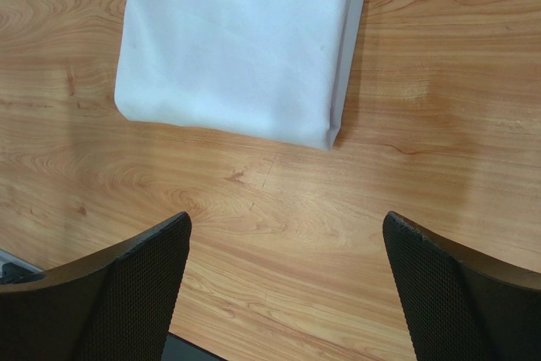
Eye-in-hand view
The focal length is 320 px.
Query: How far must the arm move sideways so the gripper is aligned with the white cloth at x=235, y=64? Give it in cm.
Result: 4.5 left
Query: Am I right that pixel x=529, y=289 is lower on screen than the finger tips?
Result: yes
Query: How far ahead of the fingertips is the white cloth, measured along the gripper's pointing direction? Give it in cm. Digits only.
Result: 16.2
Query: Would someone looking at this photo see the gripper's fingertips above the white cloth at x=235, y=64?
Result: no
